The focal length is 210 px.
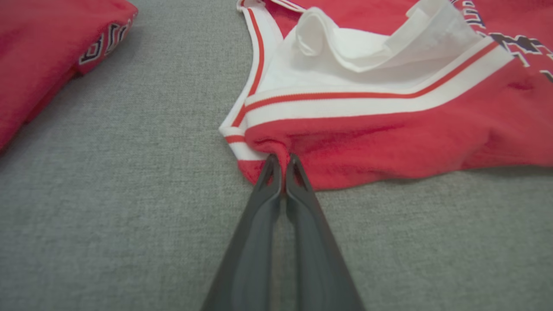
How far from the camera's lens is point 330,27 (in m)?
0.12

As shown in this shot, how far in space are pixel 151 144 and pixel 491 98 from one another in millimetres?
189

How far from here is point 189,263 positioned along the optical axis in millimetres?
81

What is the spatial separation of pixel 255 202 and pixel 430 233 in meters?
0.08

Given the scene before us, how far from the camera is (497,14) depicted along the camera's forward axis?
0.631ft

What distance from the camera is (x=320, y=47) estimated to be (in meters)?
0.12

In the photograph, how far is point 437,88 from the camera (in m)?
0.12

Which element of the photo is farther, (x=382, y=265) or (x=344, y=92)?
(x=344, y=92)

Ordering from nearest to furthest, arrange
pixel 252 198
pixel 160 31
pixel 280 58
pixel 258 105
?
1. pixel 252 198
2. pixel 258 105
3. pixel 280 58
4. pixel 160 31

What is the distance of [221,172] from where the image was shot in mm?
100

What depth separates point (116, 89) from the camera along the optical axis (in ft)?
0.40

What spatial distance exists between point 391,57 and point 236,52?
9.9 cm

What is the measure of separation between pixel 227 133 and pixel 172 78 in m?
0.06

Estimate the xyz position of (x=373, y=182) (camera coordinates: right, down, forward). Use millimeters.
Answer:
(48, 16, 103)

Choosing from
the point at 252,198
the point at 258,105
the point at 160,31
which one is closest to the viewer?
the point at 252,198

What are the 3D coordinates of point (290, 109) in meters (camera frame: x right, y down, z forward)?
(0.007, -0.020, 0.100)

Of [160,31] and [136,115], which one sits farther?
[160,31]

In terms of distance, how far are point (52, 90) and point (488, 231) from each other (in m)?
0.23

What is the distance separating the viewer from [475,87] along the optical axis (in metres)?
0.12

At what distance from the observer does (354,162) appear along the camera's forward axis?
9.9 centimetres

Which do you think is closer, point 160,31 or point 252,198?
point 252,198

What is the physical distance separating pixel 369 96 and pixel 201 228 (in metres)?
0.10

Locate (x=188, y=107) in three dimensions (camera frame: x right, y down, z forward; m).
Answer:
(-0.049, -0.024, 0.118)
